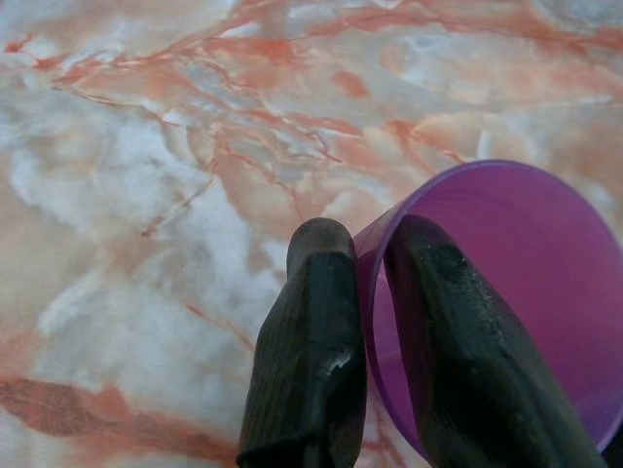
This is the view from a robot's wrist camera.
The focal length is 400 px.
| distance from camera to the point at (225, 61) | 0.254 meters |
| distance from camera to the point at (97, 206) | 0.190 meters |
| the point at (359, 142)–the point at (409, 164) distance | 0.032 meters |
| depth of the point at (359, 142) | 0.236 meters |
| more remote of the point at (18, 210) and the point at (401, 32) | the point at (401, 32) |
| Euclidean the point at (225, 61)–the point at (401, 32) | 0.140 meters |
